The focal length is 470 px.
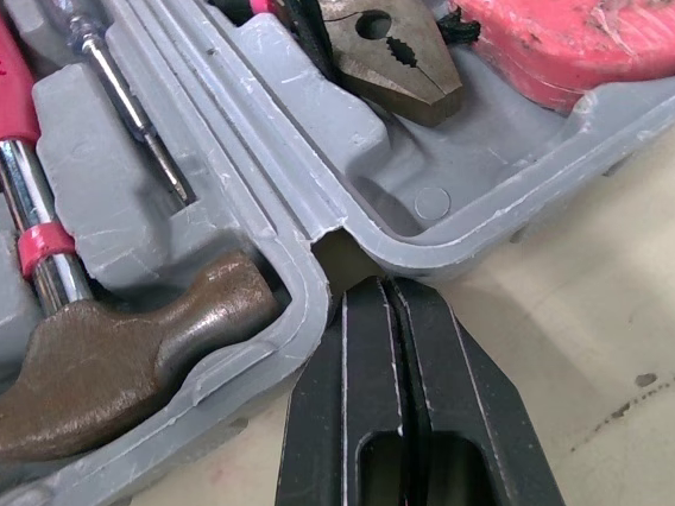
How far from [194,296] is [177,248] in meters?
0.017

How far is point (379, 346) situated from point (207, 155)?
0.055 meters

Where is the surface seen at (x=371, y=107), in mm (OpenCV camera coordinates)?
(8, -34, 108)

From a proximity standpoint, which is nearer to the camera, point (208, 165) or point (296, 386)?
point (296, 386)

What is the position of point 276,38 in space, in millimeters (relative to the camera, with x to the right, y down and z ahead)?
(-15, -51, 111)

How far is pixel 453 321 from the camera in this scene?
0.263ft

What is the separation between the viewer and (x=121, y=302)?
10.1cm

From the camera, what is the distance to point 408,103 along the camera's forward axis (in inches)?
3.97

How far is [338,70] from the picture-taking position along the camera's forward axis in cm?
10.6

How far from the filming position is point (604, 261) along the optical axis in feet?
0.327

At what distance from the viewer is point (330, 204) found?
88 millimetres

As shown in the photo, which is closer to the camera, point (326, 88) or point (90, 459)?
point (90, 459)

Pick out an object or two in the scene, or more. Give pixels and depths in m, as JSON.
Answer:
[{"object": "hammer", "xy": [113, 371], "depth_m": 0.081}, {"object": "tape measure", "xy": [575, 26], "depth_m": 0.092}]

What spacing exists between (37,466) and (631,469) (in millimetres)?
110

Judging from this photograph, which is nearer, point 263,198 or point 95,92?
point 263,198

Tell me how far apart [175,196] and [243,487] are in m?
0.065

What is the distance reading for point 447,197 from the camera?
10.4 centimetres

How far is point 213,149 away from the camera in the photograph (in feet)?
0.323
